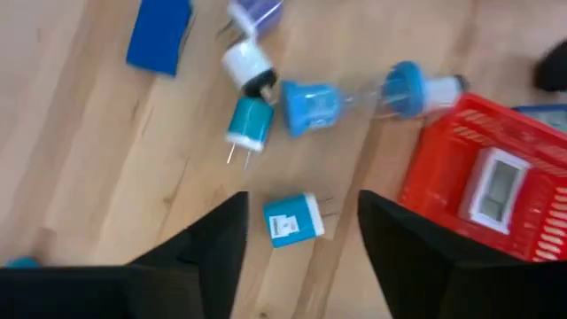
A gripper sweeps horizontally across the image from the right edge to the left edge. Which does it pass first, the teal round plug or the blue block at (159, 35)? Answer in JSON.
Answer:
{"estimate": "the teal round plug"}
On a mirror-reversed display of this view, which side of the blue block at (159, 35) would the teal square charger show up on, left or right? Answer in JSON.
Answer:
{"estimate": "left"}
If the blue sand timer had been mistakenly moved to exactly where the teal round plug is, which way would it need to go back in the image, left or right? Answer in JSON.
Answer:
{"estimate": "right"}
